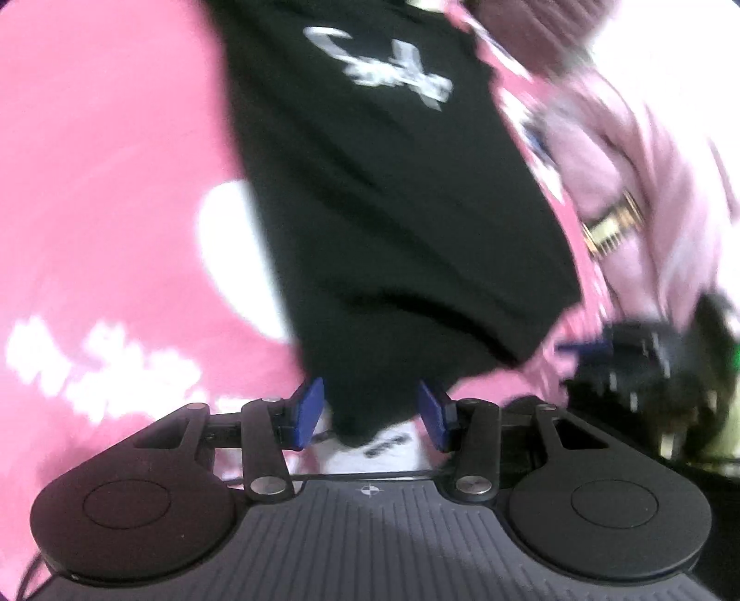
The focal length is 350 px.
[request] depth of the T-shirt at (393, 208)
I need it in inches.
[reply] 9.9 inches
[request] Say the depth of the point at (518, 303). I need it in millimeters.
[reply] 338 millimeters
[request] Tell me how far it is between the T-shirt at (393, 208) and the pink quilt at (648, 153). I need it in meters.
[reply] 0.537 meters
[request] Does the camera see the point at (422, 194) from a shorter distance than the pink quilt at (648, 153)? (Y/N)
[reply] Y
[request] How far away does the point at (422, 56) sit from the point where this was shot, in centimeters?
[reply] 35.2 centimeters
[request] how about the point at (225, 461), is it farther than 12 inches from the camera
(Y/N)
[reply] N
